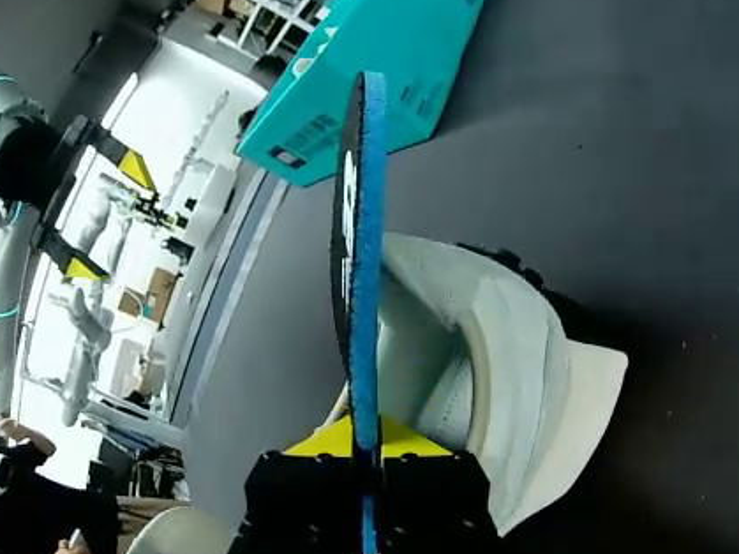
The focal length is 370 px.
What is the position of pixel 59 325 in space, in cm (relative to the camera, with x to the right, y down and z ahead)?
(-359.4, 55.0, 315.3)

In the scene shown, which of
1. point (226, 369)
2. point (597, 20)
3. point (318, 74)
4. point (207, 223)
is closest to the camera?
point (597, 20)

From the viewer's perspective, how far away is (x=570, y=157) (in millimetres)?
203

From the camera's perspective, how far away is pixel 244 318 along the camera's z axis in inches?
25.76

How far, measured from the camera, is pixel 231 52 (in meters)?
3.984

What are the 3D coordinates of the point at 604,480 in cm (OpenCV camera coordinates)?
(10.2, 8.8, 11.9)

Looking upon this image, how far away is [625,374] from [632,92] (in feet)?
0.576

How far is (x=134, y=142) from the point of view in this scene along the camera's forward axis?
367.3 centimetres

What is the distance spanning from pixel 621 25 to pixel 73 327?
1748 mm

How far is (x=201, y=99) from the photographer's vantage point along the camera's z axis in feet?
13.062

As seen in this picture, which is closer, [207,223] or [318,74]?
[318,74]

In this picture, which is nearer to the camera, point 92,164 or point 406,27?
point 406,27

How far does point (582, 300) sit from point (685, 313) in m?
0.057

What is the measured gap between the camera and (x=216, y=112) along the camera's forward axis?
3469mm

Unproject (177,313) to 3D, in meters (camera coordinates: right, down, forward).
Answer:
(-1.090, 0.203, 1.898)

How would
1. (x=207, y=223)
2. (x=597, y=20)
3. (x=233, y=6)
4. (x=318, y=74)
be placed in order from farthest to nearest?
1. (x=233, y=6)
2. (x=207, y=223)
3. (x=318, y=74)
4. (x=597, y=20)

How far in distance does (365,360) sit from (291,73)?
2.234 feet

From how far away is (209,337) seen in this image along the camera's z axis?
1.075m

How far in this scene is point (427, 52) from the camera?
0.341m

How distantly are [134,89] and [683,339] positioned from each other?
17.239 feet

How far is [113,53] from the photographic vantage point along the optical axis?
3252 millimetres

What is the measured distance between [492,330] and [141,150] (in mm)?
4839

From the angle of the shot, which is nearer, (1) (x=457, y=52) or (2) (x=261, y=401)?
(1) (x=457, y=52)
